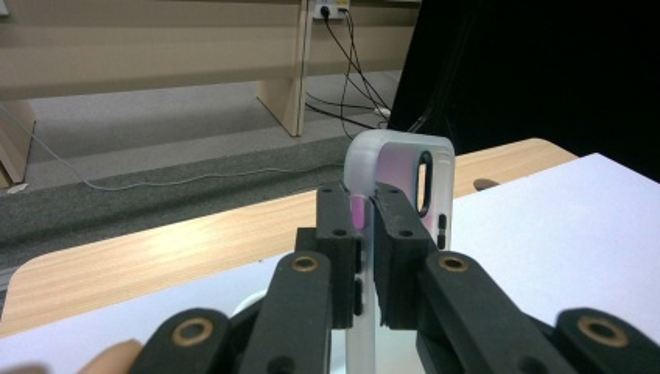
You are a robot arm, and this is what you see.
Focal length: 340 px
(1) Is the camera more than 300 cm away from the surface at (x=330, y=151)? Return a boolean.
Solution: false
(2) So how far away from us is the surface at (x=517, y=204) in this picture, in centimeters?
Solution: 42.9 cm
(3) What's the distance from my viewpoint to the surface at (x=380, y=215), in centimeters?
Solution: 8.9 cm
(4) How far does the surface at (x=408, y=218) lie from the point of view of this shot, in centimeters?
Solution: 8.7 cm
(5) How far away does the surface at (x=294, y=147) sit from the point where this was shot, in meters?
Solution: 1.750 m
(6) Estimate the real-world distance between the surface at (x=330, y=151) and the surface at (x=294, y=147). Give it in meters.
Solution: 0.187 m
